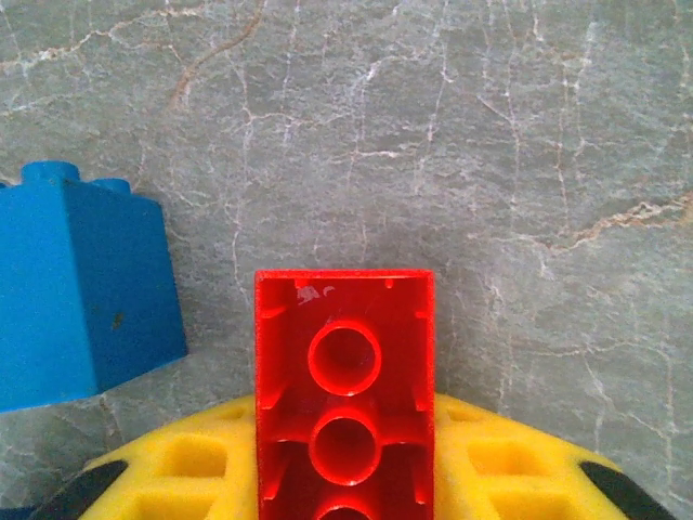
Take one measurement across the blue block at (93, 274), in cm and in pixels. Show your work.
True span ~ 3.9 cm
Edges: (93, 181), (93, 393)
Span in pixels = 393 - 181 = 212 px
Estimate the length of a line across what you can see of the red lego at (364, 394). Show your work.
True span ~ 3.0 cm
Edges: (257, 394), (433, 394)
Span in pixels = 433 - 257 = 176 px
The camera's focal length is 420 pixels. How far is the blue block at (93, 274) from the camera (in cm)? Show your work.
Distance = focal length * true span / span in pixels = 420 * 3.9 / 212 = 7.7 cm
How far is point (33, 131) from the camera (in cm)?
10.7
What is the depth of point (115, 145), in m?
0.105
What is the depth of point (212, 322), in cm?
10.1
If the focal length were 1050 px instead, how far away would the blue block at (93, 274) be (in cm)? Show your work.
Distance = focal length * true span / span in pixels = 1050 * 3.9 / 212 = 19.3 cm
